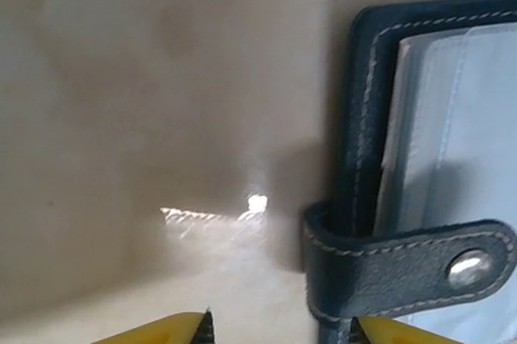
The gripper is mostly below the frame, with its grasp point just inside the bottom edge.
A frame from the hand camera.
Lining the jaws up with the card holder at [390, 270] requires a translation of 2.1 cm right and 0.5 cm up.
